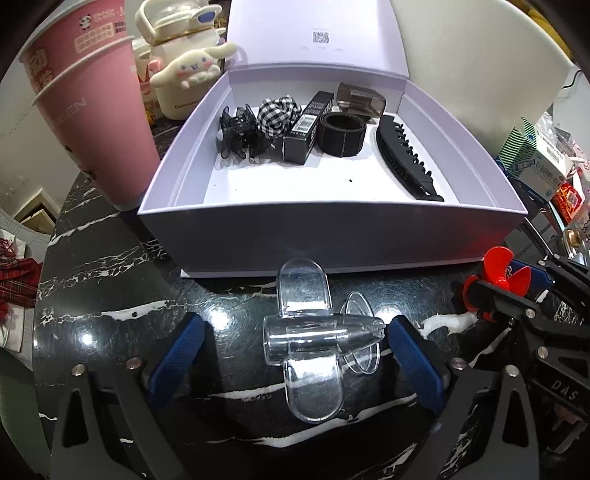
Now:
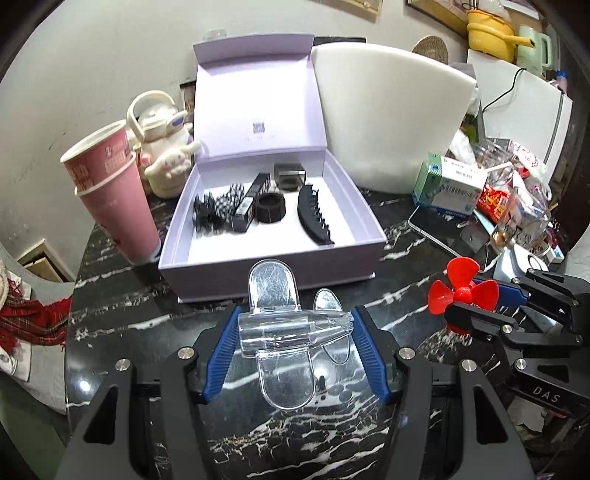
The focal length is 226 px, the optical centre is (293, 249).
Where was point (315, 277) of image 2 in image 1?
[432, 253]
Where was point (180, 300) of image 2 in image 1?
[184, 273]
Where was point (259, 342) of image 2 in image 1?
moved
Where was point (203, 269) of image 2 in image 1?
[237, 220]
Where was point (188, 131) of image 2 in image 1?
[220, 35]
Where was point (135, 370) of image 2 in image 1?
on the gripper
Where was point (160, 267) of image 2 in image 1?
[145, 209]
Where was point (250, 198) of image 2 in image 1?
[312, 116]
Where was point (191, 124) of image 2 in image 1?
[224, 28]
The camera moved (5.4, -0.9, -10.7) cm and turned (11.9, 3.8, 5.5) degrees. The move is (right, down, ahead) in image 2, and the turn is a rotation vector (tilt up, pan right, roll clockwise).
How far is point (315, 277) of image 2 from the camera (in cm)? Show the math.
Match in image 1: (432, 253)
Lens distortion: too large to triangulate
Estimated depth: about 22.7 cm
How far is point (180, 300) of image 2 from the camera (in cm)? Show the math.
Match in image 1: (184, 273)
Lens distortion: too large to triangulate
Estimated depth: about 22.3 cm
